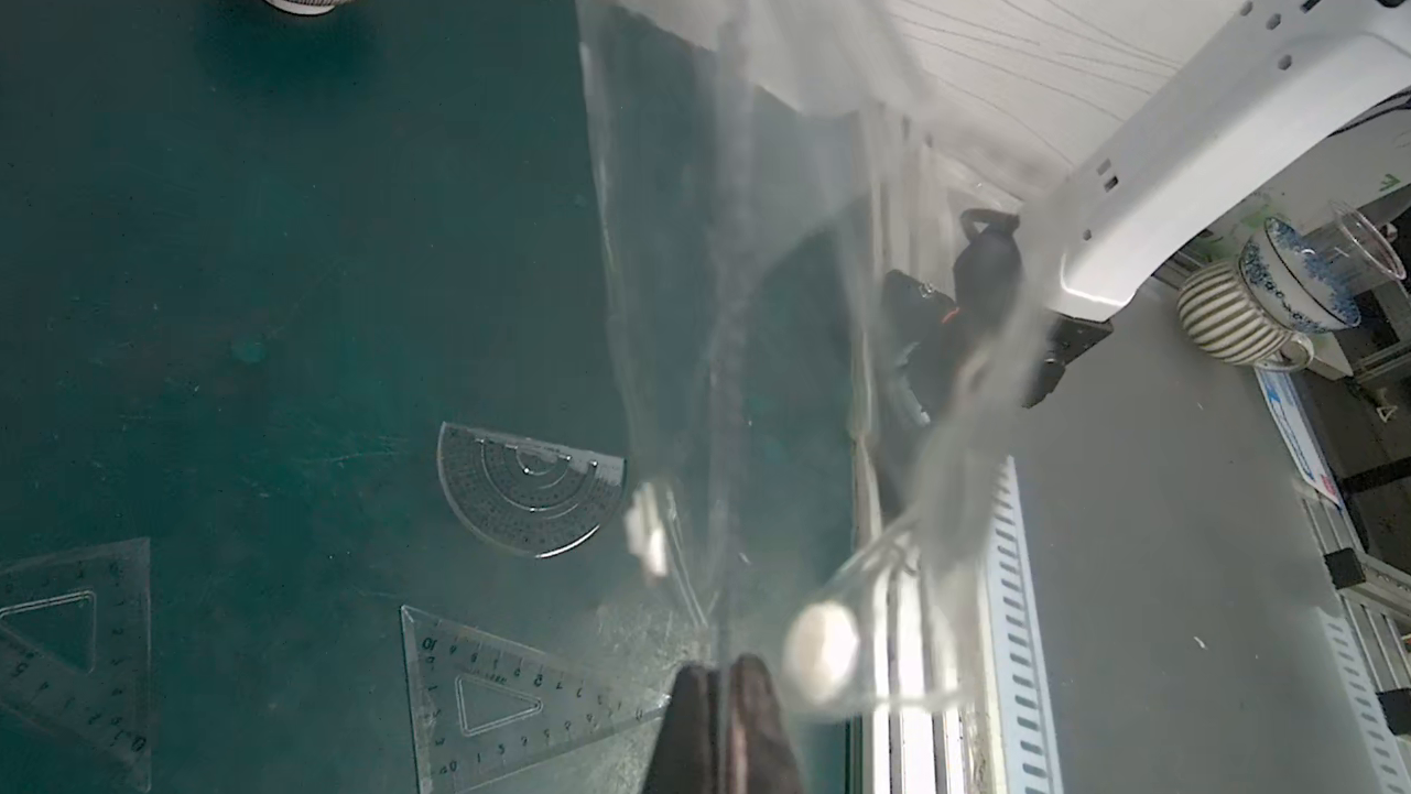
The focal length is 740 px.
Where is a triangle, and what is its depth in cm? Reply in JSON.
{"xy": [488, 707], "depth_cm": 31.4}
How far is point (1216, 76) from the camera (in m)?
0.347
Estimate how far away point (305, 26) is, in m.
0.454
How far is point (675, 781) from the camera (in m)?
0.073
